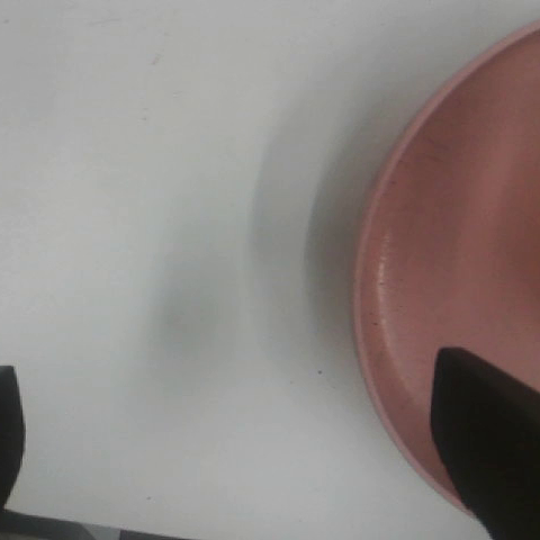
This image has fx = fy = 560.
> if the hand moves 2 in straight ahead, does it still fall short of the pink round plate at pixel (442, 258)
Yes
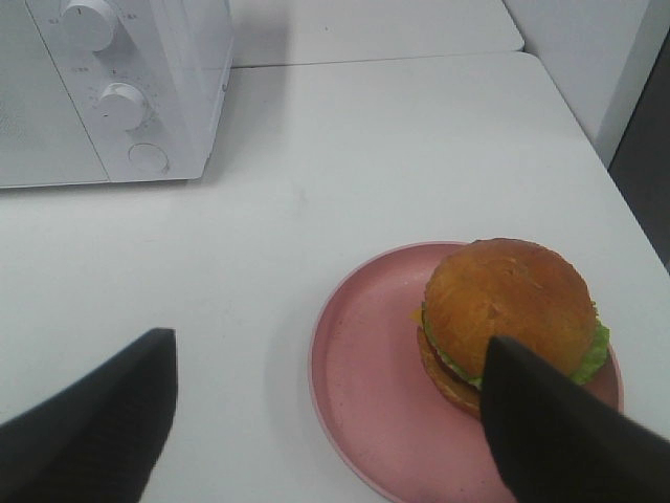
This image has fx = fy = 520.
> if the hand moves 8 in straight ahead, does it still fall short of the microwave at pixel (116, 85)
Yes
